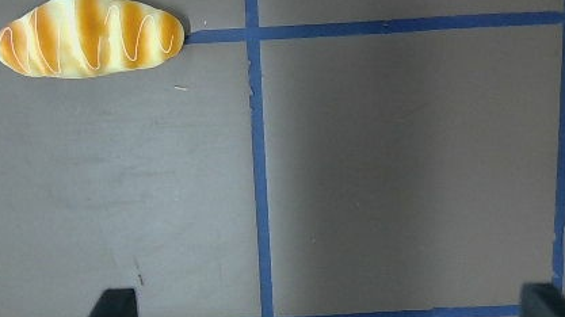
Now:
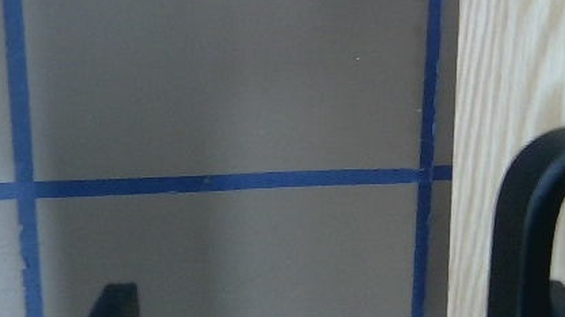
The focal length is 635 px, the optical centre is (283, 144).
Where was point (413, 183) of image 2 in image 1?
[559, 24]
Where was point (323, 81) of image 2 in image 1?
out of view
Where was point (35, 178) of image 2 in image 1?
[260, 24]
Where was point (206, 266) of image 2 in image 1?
[386, 95]
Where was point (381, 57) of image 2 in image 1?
out of view
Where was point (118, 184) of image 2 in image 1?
[319, 28]
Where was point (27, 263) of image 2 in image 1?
[254, 90]
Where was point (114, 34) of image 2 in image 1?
out of view
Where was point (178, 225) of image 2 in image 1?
[364, 61]
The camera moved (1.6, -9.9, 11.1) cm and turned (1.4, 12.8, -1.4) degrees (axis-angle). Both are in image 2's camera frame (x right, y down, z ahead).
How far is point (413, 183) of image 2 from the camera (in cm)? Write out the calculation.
Same point in image 1: (559, 24)
Lens distortion: small
Without the rotation = (559, 24) rotated by (-1.4, -12.8, 1.4) degrees = (405, 52)
Parallax in y = 52 - 183 = -131 px
Pixels from centre = 52 - 144 = -92 px
Depth = (focal length × move down - pixels from centre × move ahead) / parallax = (635 × (-9.9) - (-92) × 11.1) / (-131) = (-6286.5 - (-1021.2)) / (-131) = -5265.3 / (-131) = 40.2 cm
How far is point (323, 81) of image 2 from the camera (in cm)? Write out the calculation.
Same point in image 1: out of view, so can't triangulate
Depth ≈ 37.8 cm
